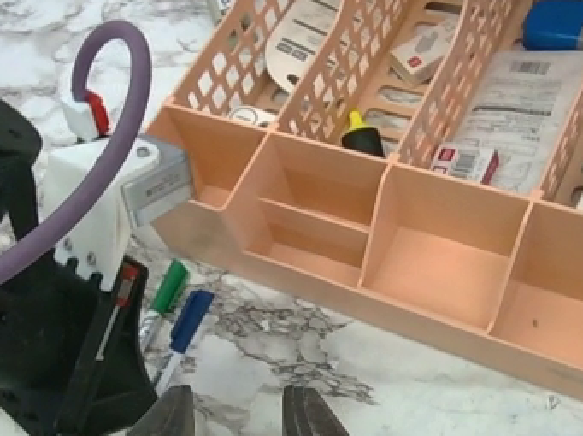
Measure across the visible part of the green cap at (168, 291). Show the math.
True size ~ 3.7 cm
Endpoints: (159, 311), (182, 265)
Size in the image = sqrt((182 - 159)**2 + (311 - 265)**2) = 51 px
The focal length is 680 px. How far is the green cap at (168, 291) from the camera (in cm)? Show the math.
Depth = focal length * true size / size in the image = 680 * 3.7 / 51 = 49.3 cm
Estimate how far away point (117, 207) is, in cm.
29.4
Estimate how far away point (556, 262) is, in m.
0.384
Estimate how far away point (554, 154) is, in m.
0.367
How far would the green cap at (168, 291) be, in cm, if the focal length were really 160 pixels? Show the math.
Depth = focal length * true size / size in the image = 160 * 3.7 / 51 = 11.6 cm
